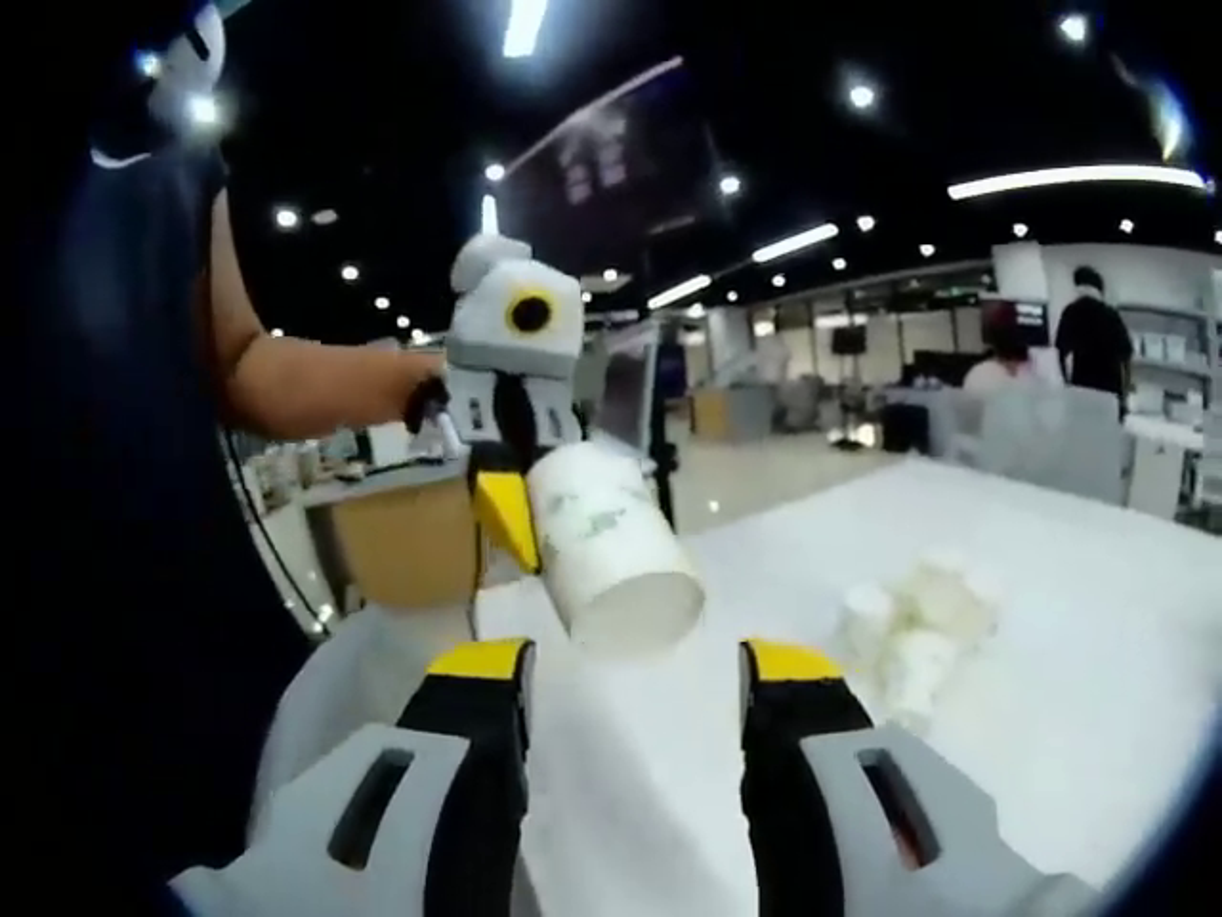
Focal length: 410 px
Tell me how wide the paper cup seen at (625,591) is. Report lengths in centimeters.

5.0

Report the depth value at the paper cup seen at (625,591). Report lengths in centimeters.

12.8

